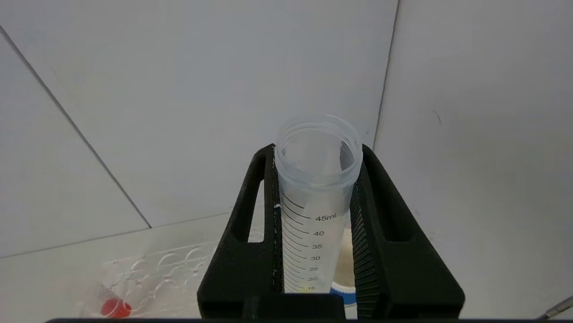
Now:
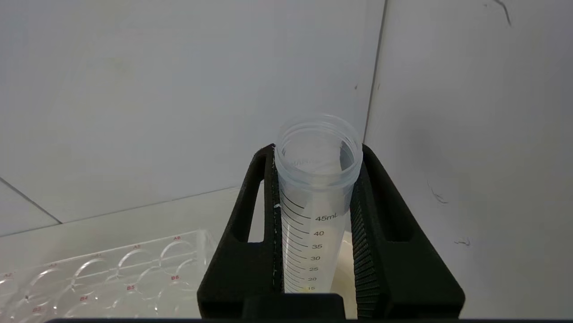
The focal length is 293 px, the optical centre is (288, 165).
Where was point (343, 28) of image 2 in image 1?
[357, 104]
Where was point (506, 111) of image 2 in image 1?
[445, 166]
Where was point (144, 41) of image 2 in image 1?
[238, 114]
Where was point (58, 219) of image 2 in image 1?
[149, 223]
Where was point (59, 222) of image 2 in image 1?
[149, 226]
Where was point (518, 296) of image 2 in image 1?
[457, 267]
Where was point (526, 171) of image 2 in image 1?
[455, 198]
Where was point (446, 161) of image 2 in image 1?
[420, 190]
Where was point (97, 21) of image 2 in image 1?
[214, 104]
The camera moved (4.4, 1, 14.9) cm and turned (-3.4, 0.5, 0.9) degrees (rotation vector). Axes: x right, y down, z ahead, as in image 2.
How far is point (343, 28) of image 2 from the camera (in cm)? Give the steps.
In image 1: (357, 104)
Lens distortion: small
Without the rotation = (357, 104) rotated by (3.4, -0.5, -0.9) degrees = (354, 85)
Shift in y = 85 - 28 = 57 px
Pixels from centre = 85 - 165 = -80 px
Depth = (focal length * move down - pixels from centre * move ahead) / shift = (293 * 1 - (-80) * 14.9) / 57 = (293 - (-1192)) / 57 = 1485 / 57 = 26.1 cm
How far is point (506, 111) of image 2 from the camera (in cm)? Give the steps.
In image 1: (445, 166)
Lens distortion: small
Without the rotation = (445, 166) rotated by (3.4, -0.5, -0.9) degrees = (442, 146)
Shift in x = 442 - 506 = -64 px
Pixels from centre = 442 - 288 = 154 px
Depth = (focal length * move right - pixels from centre * move ahead) / shift = (293 * 4.4 - 154 * 14.9) / (-64) = (1289.2 - 2294.6) / (-64) = -1005.4 / (-64) = 15.7 cm
